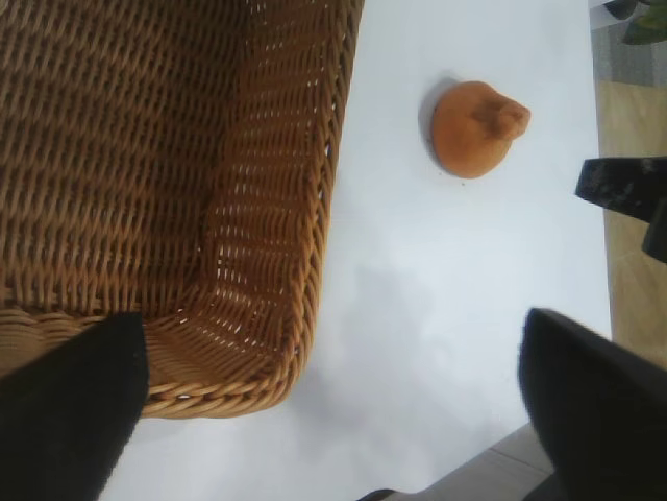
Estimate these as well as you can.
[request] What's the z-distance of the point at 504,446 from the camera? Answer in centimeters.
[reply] 54 cm.
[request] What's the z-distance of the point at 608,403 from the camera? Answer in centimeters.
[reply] 9 cm.
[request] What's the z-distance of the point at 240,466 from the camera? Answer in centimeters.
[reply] 35 cm.
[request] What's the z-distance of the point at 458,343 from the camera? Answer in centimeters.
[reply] 50 cm.
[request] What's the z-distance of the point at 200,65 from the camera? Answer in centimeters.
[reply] 31 cm.
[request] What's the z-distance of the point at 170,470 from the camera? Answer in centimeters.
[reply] 32 cm.
